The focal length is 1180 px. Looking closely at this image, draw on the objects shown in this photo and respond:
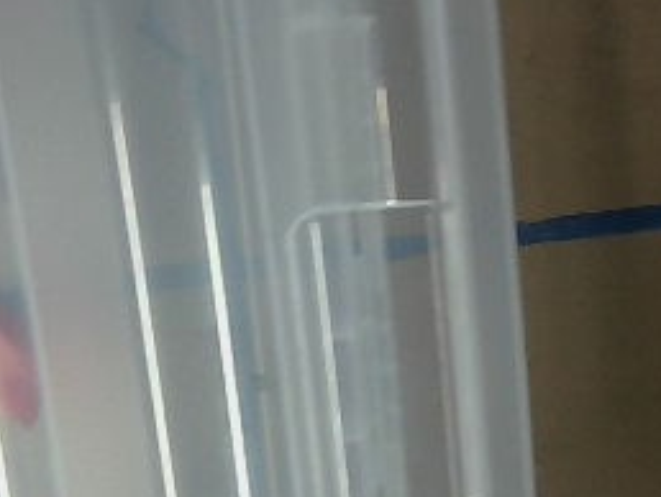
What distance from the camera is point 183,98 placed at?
11.51 inches

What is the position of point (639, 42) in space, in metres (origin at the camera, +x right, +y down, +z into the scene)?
(0.117, -0.078, 0.450)

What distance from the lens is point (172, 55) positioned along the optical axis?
291 mm

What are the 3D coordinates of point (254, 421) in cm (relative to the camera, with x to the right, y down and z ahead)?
(-2.0, 4.5, 30.6)

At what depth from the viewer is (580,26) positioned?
17.72 inches

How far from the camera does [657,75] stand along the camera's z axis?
1.483ft

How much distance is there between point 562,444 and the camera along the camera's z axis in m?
0.479

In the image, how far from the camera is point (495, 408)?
0.298m

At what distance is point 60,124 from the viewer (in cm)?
29.3

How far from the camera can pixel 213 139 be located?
294mm

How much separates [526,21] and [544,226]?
3.10 inches

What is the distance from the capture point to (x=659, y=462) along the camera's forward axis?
479mm

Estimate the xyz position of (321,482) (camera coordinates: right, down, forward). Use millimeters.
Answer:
(-2, 62, 308)
